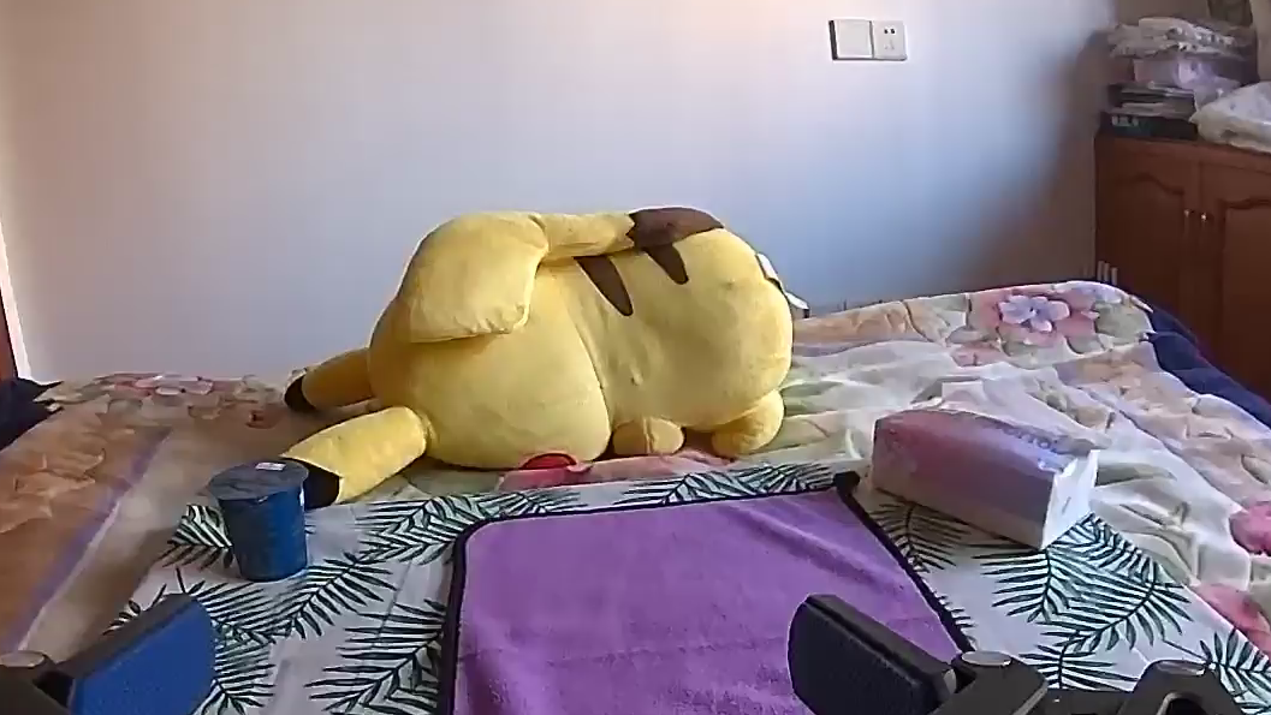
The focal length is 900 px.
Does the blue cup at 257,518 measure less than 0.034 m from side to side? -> no
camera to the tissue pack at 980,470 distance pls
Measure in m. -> 0.543 m
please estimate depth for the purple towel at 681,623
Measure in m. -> 0.484 m
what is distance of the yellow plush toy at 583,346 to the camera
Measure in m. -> 0.772 m
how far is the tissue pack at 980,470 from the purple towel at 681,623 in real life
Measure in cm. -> 24.1 cm
